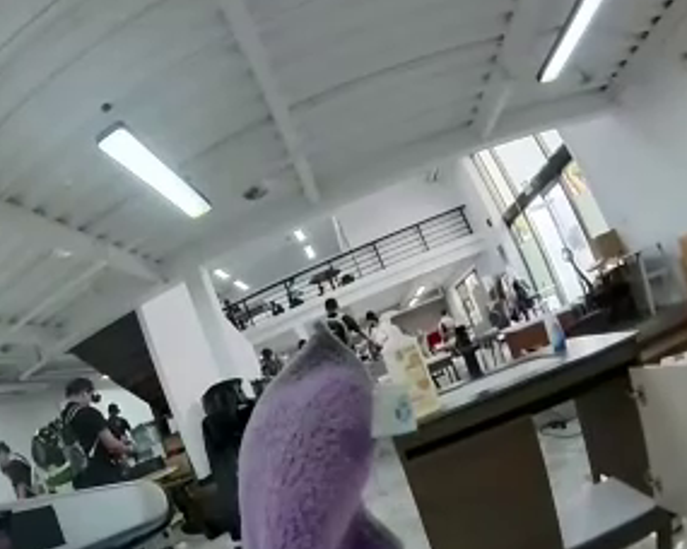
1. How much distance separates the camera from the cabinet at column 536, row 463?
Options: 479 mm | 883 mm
883 mm
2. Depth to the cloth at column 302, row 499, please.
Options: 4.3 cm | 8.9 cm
8.9 cm
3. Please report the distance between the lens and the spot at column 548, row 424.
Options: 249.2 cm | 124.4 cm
249.2 cm
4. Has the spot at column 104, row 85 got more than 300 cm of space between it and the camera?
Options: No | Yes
No
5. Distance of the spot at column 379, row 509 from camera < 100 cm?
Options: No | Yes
No
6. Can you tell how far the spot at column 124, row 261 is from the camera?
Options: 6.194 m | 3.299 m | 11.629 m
3.299 m
